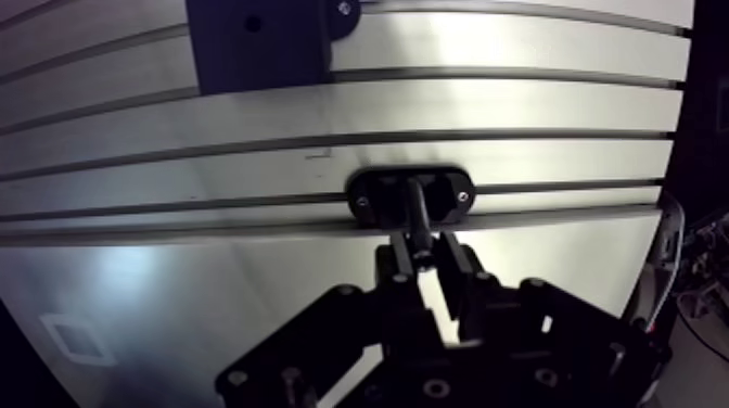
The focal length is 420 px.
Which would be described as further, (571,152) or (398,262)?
(571,152)

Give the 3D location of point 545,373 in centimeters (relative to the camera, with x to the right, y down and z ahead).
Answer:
(4.4, 3.7, 8.0)

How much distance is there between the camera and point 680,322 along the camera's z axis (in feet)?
5.462

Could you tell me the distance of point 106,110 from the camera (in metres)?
0.302

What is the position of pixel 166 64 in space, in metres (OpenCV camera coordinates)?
(-0.139, -0.109, 0.282)

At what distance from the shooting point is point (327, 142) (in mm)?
321

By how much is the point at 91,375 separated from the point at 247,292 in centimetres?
33.2

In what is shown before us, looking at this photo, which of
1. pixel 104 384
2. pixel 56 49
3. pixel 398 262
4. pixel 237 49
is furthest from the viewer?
pixel 104 384

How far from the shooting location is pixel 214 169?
329mm

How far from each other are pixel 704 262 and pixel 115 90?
6.921ft

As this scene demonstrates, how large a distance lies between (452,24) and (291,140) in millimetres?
151

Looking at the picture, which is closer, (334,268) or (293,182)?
(293,182)

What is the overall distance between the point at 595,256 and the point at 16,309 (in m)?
0.700

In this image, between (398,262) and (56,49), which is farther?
(56,49)

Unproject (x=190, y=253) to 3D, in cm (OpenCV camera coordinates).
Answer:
(-14.5, 4.1, 36.0)

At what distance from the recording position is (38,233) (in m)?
0.367

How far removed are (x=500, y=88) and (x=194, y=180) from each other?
25.7cm

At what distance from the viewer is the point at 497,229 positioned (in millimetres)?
342

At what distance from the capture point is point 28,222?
1.183 ft

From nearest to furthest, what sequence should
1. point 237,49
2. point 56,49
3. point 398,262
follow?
1. point 398,262
2. point 237,49
3. point 56,49

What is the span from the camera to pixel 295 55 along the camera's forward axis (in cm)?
21.5

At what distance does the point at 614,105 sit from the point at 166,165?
0.383 meters

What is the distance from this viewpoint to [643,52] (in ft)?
0.871
